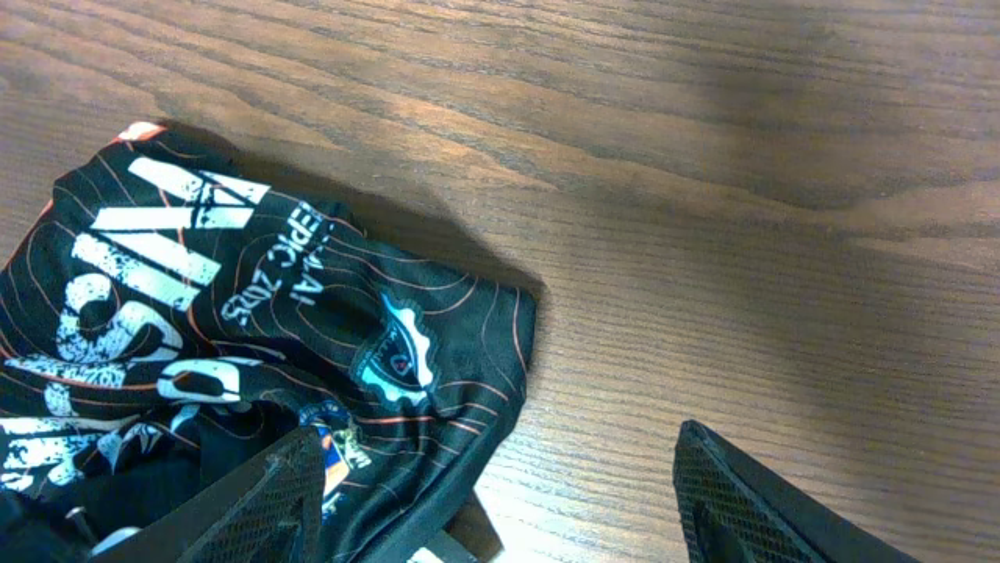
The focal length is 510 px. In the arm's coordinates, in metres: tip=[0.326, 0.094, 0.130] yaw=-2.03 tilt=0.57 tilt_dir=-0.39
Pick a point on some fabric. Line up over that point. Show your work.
Fabric: at (216, 322)
Where the gripper would land: (508, 405)
Offset right in the picture ≈ -0.121 m
Offset up in the picture ≈ 0.032 m
Picture right, in the arm's axes = (cos(yaw), sin(yaw)) = (cos(-2.03), sin(-2.03)) = (-0.443, -0.896)
Picture up, in the arm's axes = (-sin(yaw), cos(yaw)) = (0.896, -0.443)
Move = offset right × picture right + offset up × picture up = -0.121 × (-0.443, -0.896) + 0.032 × (0.896, -0.443) = (0.082, 0.094) m
Goal = tip + move = (0.326, 0.094) + (0.082, 0.094) = (0.408, 0.188) m
Length of the move = √(0.082² + 0.094²) = 0.125 m
Already lined up (within 0.02 m)? 0.125 ≥ 0.02, so no
